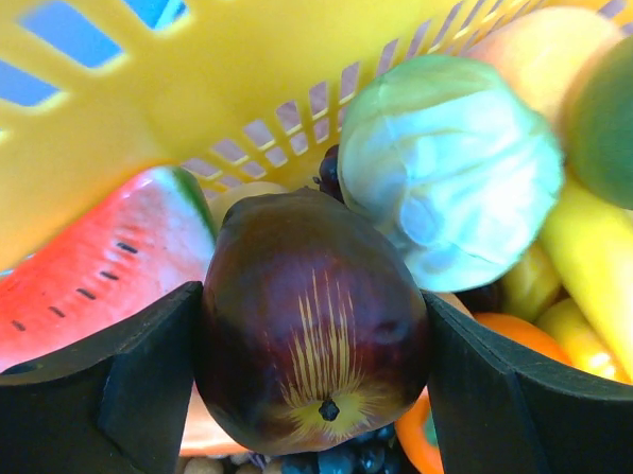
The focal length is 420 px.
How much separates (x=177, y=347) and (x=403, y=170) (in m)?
0.092

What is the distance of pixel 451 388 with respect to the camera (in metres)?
0.108

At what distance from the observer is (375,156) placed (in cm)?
14.9

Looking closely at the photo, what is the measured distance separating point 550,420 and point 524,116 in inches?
4.32

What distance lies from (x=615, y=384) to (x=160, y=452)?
0.101 m

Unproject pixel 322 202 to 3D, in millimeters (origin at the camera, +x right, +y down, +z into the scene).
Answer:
(2, -12, 138)

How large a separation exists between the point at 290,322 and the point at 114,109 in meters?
0.067

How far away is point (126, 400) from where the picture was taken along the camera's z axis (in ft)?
0.271

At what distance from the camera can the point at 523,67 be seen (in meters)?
0.194

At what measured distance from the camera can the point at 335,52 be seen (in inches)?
5.44

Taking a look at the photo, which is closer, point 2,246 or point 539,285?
point 2,246

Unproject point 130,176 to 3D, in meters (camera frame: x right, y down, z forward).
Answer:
(-0.064, -0.021, 0.141)

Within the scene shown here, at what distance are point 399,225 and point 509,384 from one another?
0.260ft

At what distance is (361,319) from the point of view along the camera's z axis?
103mm

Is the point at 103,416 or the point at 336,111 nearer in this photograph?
the point at 103,416

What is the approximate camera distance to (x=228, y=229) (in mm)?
129

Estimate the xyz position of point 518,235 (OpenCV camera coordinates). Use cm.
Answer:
(7.0, 0.0, 14.3)

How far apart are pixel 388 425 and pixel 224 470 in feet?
0.311

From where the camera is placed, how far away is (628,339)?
0.556 feet

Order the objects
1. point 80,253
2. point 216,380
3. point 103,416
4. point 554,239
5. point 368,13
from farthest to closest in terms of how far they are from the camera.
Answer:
point 554,239 → point 80,253 → point 368,13 → point 216,380 → point 103,416

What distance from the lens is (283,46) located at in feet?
0.380

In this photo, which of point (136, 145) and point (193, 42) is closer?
point (193, 42)

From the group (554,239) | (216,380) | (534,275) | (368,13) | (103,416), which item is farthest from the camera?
(534,275)
